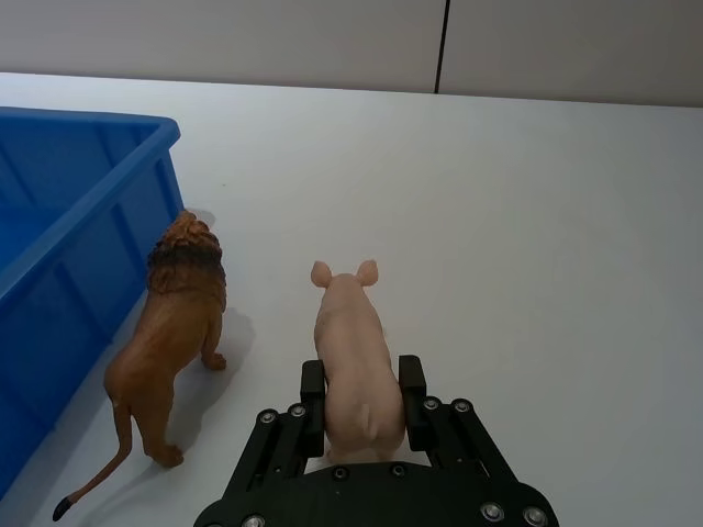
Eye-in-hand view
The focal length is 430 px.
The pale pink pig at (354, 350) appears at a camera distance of 16.6 cm.
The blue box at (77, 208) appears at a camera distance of 19.4 cm.
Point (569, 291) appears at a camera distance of 25.9 cm.
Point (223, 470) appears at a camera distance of 18.0 cm.
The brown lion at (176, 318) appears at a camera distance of 17.4 cm.
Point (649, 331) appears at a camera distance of 23.6 cm.
